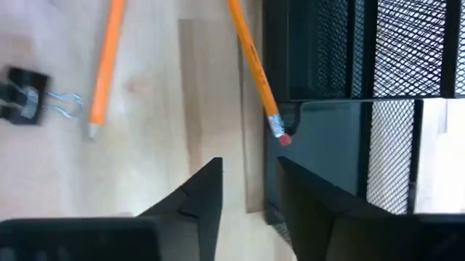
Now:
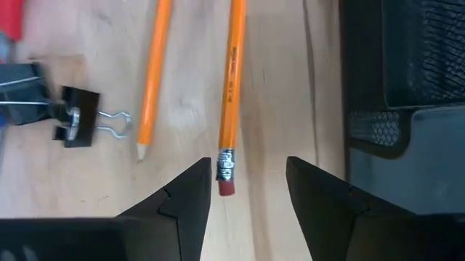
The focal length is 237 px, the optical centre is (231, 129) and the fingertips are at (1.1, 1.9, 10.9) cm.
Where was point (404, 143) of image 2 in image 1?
[297, 125]
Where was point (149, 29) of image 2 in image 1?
[102, 20]
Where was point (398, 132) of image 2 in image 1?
[294, 117]
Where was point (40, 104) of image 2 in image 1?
out of view
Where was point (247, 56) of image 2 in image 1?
[190, 54]
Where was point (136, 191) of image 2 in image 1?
[86, 166]
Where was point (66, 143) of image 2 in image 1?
[13, 121]
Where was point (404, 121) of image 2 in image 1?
[297, 109]
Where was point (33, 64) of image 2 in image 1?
out of view
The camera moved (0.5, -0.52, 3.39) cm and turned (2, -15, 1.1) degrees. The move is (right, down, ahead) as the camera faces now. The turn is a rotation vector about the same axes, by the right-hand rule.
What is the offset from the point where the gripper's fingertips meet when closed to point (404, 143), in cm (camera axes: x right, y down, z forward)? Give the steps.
Match in image 1: (297, 125)
Lens distortion: small
Without the rotation = (297, 125) rotated by (-2, 15, -1.1) degrees = (371, 131)
Disparity in x = 371 − 404 = -33 px
Pixels from centre = 371 − 231 = 140 px
Depth = (focal length × move right − pixels from centre × move ahead) / disparity = (237 × 0.5 − 140 × 3.39) / (-33) = (118.5 − 474.6) / (-33) = -356.1 / (-33) = 10.8 cm
Right of the camera = (x − centre x) × depth / focal length = (404 − 231) × 10.8 / 237 = 7.9 cm
Down from the camera = (y − centre y) × depth / focal length = (143 − 129) × 10.8 / 237 = 0.6 cm
Offset = (right, down, depth) − fingertips = (7.9, 0.6, 10.8) − (1.1, 1.9, 10.9) = (6.8, -1.3, -0.1) cm
If I closed now, would that point be between the fingertips? no
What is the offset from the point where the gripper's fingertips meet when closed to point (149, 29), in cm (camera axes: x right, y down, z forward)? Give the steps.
Match in image 1: (102, 20)
Lens distortion: small
Without the rotation = (102, 20) rotated by (-2, 15, -1.1) degrees = (173, 41)
Disparity in x = 173 − 149 = 24 px
Pixels from centre = 173 − 231 = -58 px
Depth = (focal length × move right − pixels from centre × move ahead) / disparity = (237 × 0.5 − (-58) × 3.39) / 24 = (118.5 − (-196.62)) / 24 = 315.12 / 24 = 13.1 cm
Right of the camera = (x − centre x) × depth / focal length = (149 − 231) × 13.1 / 237 = -4.5 cm
Down from the camera = (y − centre y) × depth / focal length = (29 − 129) × 13.1 / 237 = -5.5 cm
Offset = (right, down, depth) − fingertips = (-4.5, -5.5, 13.1) − (1.1, 1.9, 10.9) = (-5.6, -7.4, 2.2) cm
If I closed now, would that point be between the fingertips? no
